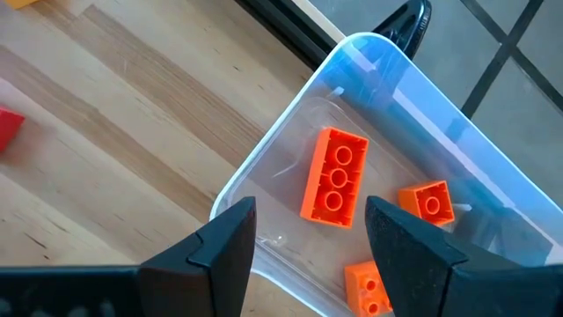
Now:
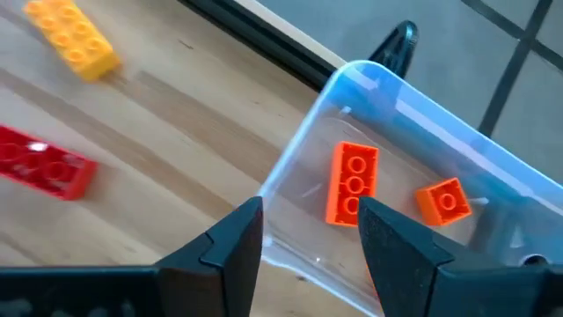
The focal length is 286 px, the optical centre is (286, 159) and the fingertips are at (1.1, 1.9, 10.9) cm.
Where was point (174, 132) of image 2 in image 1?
[128, 89]
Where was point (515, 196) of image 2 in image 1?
[498, 207]
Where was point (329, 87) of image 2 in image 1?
[326, 62]
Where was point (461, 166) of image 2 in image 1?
[450, 169]
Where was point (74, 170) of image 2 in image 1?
out of view
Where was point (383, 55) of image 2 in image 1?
[389, 33]
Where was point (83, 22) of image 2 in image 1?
out of view
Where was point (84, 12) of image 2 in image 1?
out of view
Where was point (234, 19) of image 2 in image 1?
out of view
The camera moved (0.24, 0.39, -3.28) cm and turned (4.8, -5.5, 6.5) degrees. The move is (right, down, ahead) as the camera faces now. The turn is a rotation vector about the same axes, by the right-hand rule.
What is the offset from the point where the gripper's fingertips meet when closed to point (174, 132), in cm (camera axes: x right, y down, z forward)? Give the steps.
Same point in image 1: (128, 89)
Lens distortion: small
With the camera's turn undone = (128, 89) rotated by (-4.8, 5.5, -6.5) degrees = (159, 132)
Parallax in x = 159 - 174 = -15 px
Pixels from centre = 159 - 286 = -127 px
Depth = (focal length × move right - pixels from centre × move ahead) / parallax = (286 × 0.24 - (-127) × (-3.28)) / (-15) = (68.64 - 416.56) / (-15) = -347.92 / (-15) = 23.2 cm
Right of the camera = (x - centre x) × depth / focal length = (174 - 286) × 23.2 / 286 = -9.1 cm
Down from the camera = (y - centre y) × depth / focal length = (132 - 159) × 23.2 / 286 = -2.2 cm
Offset = (right, down, depth) - fingertips = (-9.1, -2.2, 23.2) - (1.1, 1.9, 10.9) = (-10.2, -4.1, 12.3) cm
Between the fingers? no
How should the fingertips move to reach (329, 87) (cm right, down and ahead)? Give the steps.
Same point in image 1: (326, 62)
Lens distortion: small
With the camera's turn undone = (326, 62) rotated by (-4.8, 5.5, -6.5) degrees = (343, 81)
Parallax in x = 343 - 329 = 14 px
Pixels from centre = 343 - 286 = 57 px
Depth = (focal length × move right - pixels from centre × move ahead) / parallax = (286 × 0.24 - 57 × (-3.28)) / 14 = (68.64 - (-186.96)) / 14 = 255.6 / 14 = 18.3 cm
Right of the camera = (x - centre x) × depth / focal length = (329 - 286) × 18.3 / 286 = 2.8 cm
Down from the camera = (y - centre y) × depth / focal length = (87 - 159) × 18.3 / 286 = -4.6 cm
Offset = (right, down, depth) - fingertips = (2.8, -4.6, 18.3) - (1.1, 1.9, 10.9) = (1.7, -6.5, 7.4) cm
Between the fingers? no
